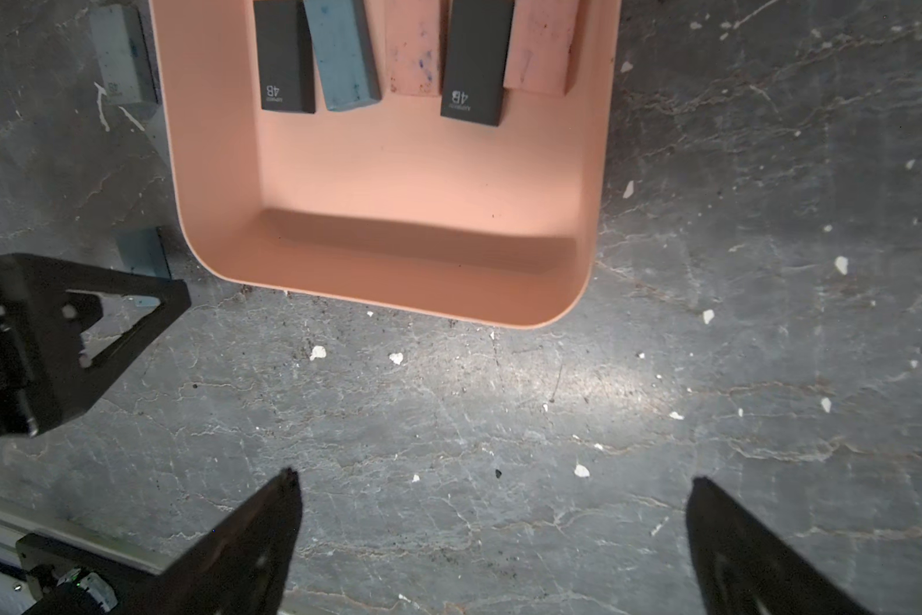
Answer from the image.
Question: To crop away whatever lies beyond the dark grey eraser at pixel (117, 24), on the side opposite the light blue eraser at pixel (334, 4), which edge of the image would you trim, left or right?
Options: left | right
Answer: left

Question: If this photo were printed on thin paper and viewed through the back against a light, would the light blue eraser at pixel (334, 4) appear to the right or left of the dark grey eraser at pixel (117, 24)?
Options: left | right
Answer: left

